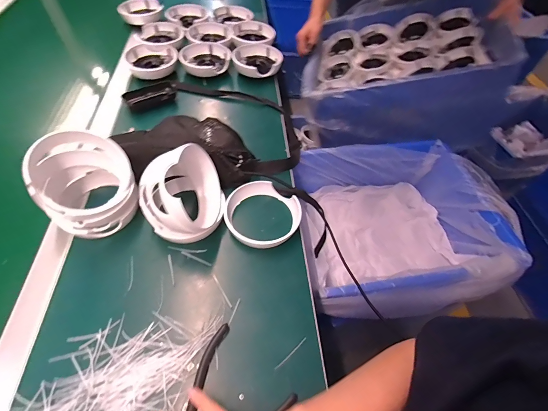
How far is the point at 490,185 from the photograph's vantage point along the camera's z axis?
2.541 ft

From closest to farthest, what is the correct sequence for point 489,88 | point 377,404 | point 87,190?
point 377,404
point 87,190
point 489,88

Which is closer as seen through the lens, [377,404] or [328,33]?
[377,404]

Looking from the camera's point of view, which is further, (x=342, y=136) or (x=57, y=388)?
(x=342, y=136)

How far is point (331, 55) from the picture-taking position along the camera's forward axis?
3.519ft

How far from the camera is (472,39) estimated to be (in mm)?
878

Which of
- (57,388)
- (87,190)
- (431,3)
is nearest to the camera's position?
(57,388)

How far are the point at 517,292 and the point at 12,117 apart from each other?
6.193 feet

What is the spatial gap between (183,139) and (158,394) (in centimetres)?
35.2

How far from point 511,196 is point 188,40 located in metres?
1.35

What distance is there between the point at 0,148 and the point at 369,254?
1.06 m

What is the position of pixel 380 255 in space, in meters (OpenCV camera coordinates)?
(0.310, 0.146, 0.853)

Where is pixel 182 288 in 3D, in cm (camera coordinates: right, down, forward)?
(-12.6, 11.4, 39.9)

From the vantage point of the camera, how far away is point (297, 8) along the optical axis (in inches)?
62.02

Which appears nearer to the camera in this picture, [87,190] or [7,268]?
[87,190]

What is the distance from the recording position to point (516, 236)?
70.4cm

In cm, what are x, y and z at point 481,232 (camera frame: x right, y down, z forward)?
(53.6, 6.9, 76.3)

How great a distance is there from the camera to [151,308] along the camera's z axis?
1.243 feet

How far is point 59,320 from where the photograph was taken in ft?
1.18

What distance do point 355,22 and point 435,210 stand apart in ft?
2.36

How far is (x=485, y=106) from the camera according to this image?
3.140ft

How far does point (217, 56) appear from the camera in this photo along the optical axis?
0.73 metres

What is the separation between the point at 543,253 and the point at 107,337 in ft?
4.67
